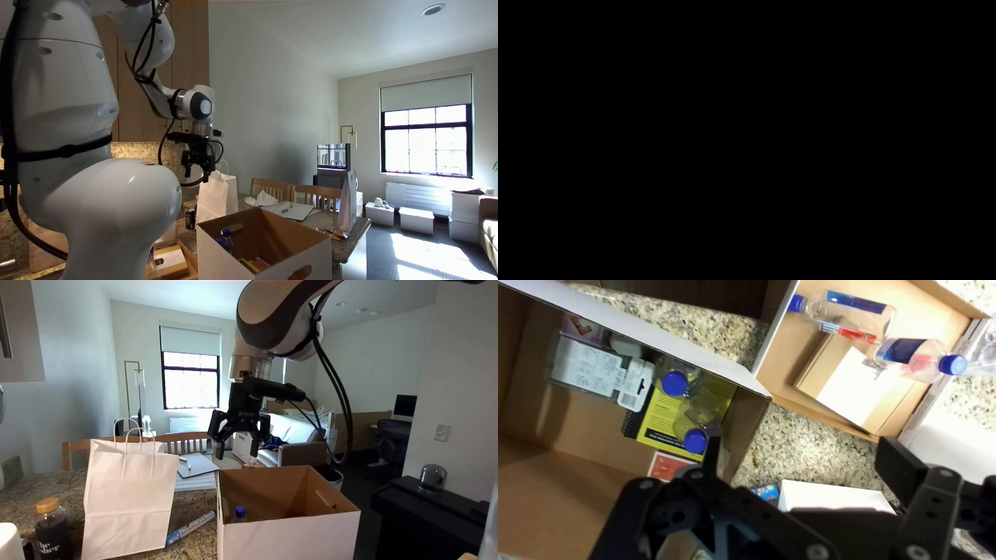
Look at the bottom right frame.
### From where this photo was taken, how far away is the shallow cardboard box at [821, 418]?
60.3 cm

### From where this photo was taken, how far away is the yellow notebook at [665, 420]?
54.3 cm

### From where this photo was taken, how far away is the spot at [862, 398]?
60.5 cm

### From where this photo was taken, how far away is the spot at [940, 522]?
8.4 cm

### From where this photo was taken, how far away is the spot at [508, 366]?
49.0 cm

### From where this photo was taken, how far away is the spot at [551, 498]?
45.6 cm

